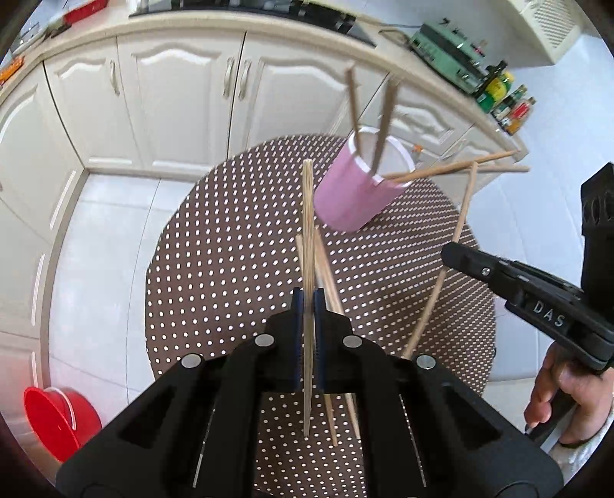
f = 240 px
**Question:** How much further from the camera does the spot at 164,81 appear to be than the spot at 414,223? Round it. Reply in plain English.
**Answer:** Seen from the camera, the spot at 164,81 lies further off than the spot at 414,223 by about 14 cm.

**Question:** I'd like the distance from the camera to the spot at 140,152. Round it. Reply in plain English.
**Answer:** Seen from the camera, the spot at 140,152 lies at a depth of 75 cm.

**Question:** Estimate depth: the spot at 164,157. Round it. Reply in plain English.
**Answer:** Along the camera's viewing axis, the spot at 164,157 is 80 cm out.

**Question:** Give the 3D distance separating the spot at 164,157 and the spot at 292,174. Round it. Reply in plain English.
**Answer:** The estimated distance from the spot at 292,174 to the spot at 164,157 is 79 cm.

